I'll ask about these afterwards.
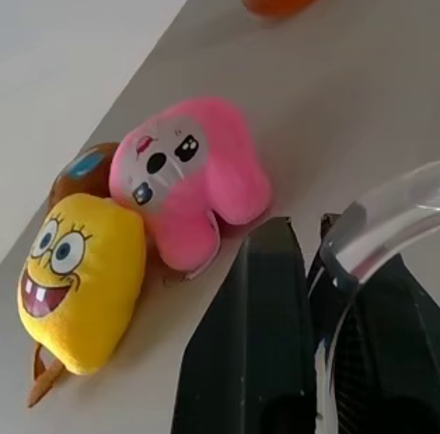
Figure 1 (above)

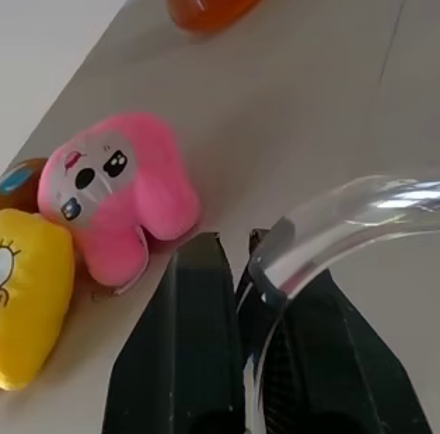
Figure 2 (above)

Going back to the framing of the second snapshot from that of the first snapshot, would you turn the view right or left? Right.
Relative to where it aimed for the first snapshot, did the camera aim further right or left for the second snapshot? Right.
